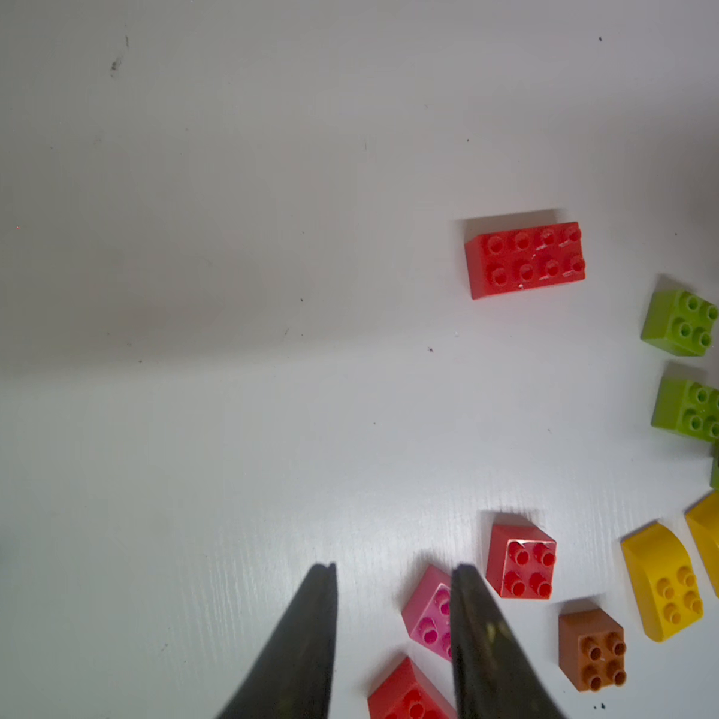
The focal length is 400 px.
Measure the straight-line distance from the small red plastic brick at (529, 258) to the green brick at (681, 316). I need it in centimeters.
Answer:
Somewhere around 10.8 cm.
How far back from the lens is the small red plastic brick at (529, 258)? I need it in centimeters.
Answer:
Maybe 22.7 cm.
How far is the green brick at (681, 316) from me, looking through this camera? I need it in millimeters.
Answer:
Looks like 249 mm.
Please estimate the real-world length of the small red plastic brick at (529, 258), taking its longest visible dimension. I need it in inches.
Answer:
It measures roughly 2.7 in.
